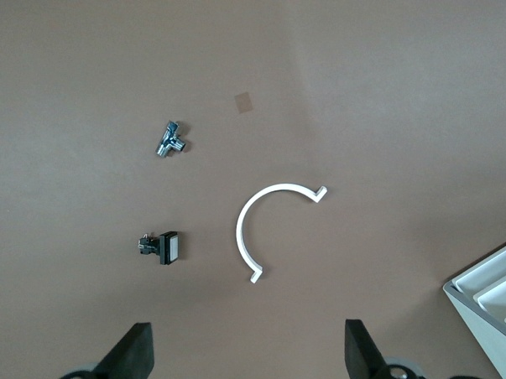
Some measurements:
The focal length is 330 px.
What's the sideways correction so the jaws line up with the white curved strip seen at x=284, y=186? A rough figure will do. Around 0.03 m to the right.
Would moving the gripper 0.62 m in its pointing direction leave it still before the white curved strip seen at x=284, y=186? no
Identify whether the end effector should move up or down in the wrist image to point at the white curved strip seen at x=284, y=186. Up, in the image.
